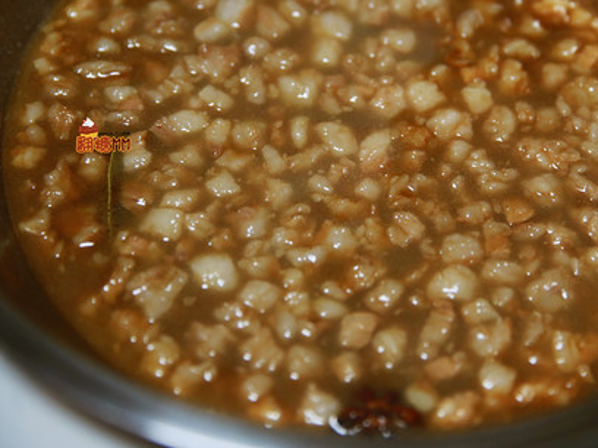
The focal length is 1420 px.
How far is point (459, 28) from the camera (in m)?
0.599
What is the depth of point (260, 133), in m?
0.552
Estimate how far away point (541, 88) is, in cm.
57.9
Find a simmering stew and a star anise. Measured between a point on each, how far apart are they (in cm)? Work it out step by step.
Simmering stew: at (368, 155), depth ≈ 54.7 cm
Star anise: at (377, 415), depth ≈ 47.4 cm
Offset in the image plane ≈ 8.7 cm
Depth offset = 54.7 - 47.4 = 7.3 cm
Distance = sqrt(offset in the image plane^2 + depth offset^2) = sqrt(8.7^2 + 7.3^2) = 11.4 cm
